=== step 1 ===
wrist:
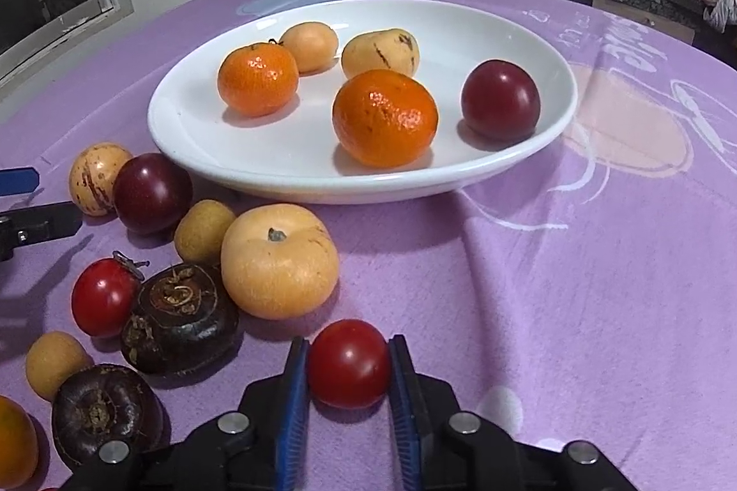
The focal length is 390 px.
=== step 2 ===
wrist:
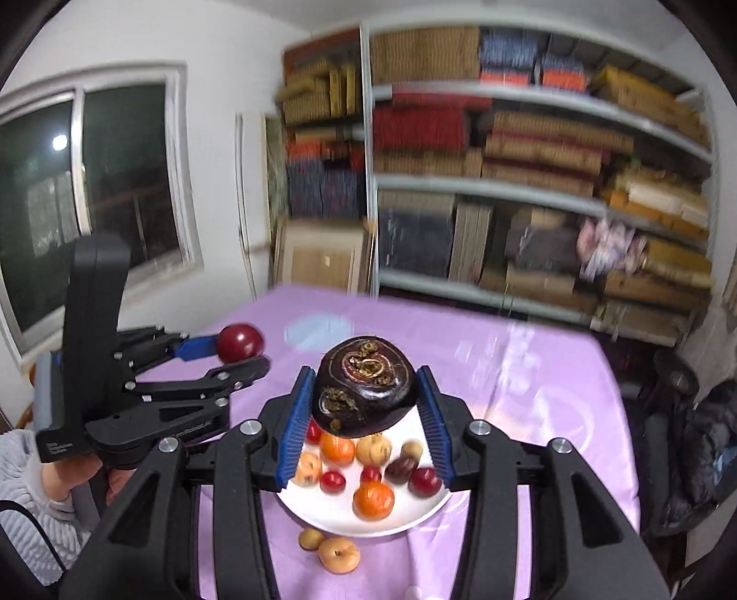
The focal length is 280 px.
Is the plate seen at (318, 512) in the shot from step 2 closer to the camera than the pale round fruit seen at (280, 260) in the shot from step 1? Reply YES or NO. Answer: NO
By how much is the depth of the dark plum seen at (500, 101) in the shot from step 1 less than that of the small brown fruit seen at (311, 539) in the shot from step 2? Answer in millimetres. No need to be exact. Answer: 61 mm
